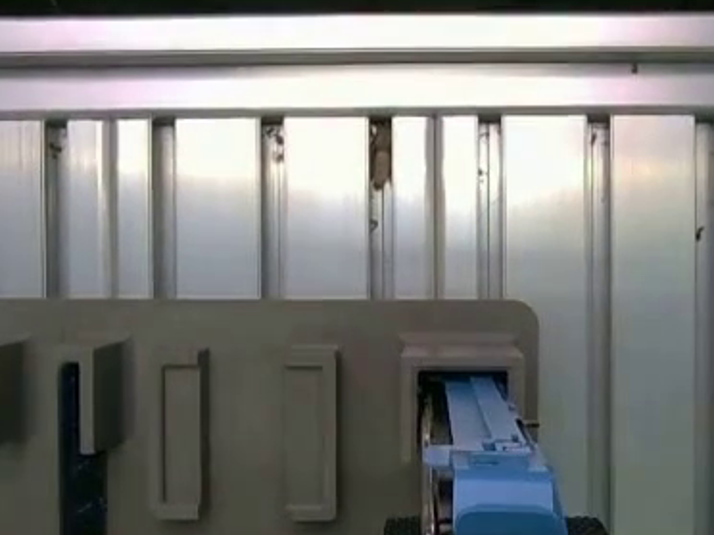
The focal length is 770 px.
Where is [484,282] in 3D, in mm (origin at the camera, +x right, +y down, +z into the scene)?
(47, 6, 278)

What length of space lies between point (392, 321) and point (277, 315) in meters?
0.04

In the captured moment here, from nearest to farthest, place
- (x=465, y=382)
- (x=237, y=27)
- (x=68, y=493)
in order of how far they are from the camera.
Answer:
1. (x=465, y=382)
2. (x=68, y=493)
3. (x=237, y=27)

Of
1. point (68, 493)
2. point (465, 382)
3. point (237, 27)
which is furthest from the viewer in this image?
point (237, 27)

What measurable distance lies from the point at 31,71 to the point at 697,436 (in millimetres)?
281

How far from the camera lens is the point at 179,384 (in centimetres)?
27.3

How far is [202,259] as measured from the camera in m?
0.29

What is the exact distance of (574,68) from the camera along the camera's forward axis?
27.2cm

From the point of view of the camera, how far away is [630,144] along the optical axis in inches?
10.63

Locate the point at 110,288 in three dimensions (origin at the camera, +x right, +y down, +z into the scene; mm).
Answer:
(-90, 8, 291)

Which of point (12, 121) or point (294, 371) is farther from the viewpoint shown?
point (12, 121)

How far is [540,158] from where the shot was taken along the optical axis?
27.4cm

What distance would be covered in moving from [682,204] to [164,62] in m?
0.20

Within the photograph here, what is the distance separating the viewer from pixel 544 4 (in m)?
1.09

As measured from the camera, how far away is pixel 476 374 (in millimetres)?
233

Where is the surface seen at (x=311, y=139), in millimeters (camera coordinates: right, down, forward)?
(-16, -47, 283)

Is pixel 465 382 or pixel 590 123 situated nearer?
pixel 465 382

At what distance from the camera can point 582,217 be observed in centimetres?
27.3

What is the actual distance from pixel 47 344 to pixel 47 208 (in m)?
0.05

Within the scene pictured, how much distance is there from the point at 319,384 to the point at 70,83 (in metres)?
0.14

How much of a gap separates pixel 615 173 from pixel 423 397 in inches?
4.35

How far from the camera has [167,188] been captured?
291 millimetres

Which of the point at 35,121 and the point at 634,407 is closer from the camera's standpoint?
the point at 634,407
